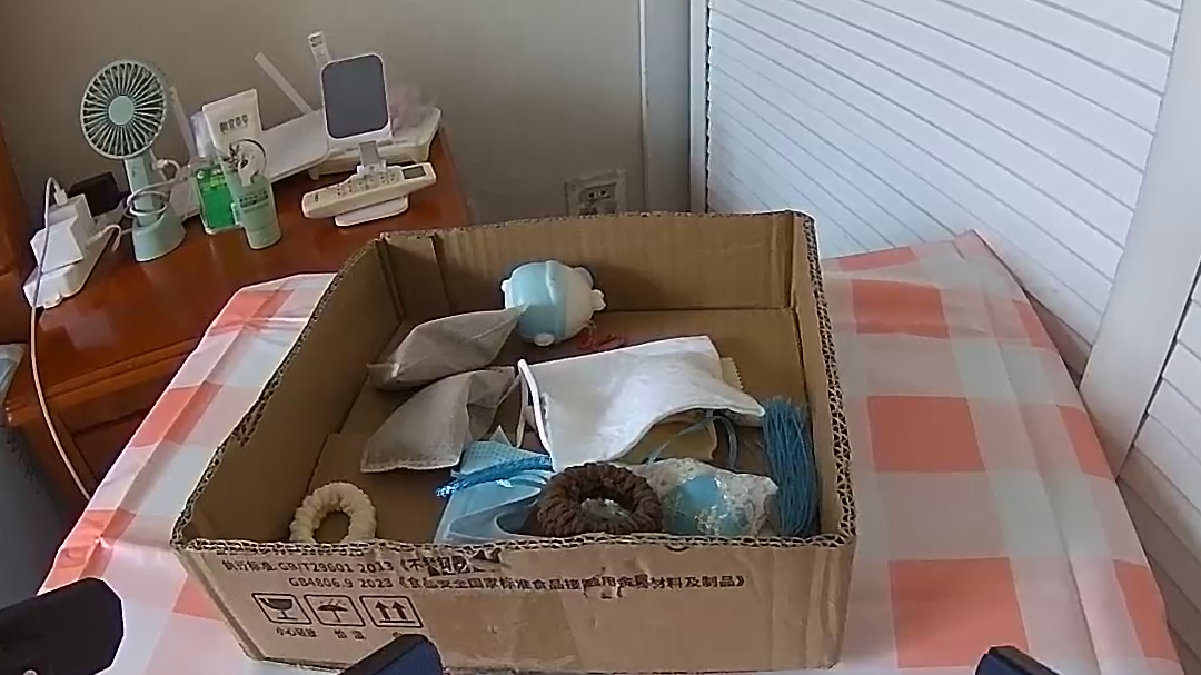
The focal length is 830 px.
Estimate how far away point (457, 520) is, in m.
0.320
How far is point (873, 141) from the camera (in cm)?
67.4
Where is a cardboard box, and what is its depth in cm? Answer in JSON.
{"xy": [582, 604], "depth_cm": 27.7}
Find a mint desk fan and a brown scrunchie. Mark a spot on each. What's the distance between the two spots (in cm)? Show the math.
Mint desk fan: at (125, 101), depth ≈ 61.5 cm
Brown scrunchie: at (643, 508), depth ≈ 30.9 cm
Gap in the image plane ≈ 66.9 cm
Depth gap = 61.5 − 30.9 = 30.6 cm
Distance = √(gap in the image plane² + depth gap²) = √(66.9² + 30.6²) = 73.6 cm
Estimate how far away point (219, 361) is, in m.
0.467
